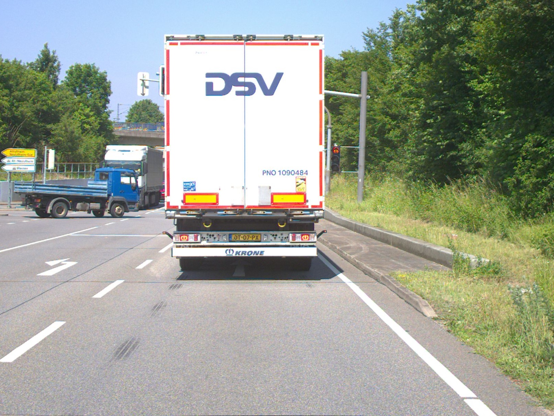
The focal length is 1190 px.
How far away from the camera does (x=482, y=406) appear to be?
8.29 m

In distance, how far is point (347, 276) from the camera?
792 inches

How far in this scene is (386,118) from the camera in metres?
58.3

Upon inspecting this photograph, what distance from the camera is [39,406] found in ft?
26.6

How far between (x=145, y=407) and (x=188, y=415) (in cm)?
41

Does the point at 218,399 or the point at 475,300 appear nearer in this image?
the point at 218,399

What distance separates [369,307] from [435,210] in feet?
70.8

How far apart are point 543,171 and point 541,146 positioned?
420 cm

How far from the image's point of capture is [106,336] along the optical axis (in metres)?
12.0

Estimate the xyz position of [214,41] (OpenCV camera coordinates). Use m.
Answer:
(-0.98, -2.61, 18.70)

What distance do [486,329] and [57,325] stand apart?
455cm

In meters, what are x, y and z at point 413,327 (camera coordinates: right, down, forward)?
(1.50, 1.30, 13.02)

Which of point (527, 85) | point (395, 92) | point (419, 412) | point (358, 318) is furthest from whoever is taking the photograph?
point (395, 92)

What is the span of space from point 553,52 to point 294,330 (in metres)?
16.7

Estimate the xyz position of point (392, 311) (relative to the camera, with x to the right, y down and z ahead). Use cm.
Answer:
(142, 126, 1460)

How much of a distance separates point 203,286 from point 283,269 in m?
3.78

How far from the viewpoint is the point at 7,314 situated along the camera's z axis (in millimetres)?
13763

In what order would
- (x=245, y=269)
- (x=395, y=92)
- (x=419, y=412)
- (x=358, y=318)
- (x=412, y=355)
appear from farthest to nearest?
1. (x=395, y=92)
2. (x=245, y=269)
3. (x=358, y=318)
4. (x=412, y=355)
5. (x=419, y=412)

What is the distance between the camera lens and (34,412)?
316 inches

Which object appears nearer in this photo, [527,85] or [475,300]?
[475,300]

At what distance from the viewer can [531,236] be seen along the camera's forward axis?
23.9 metres

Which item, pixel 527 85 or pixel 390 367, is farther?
pixel 527 85

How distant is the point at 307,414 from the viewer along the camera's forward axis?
796cm
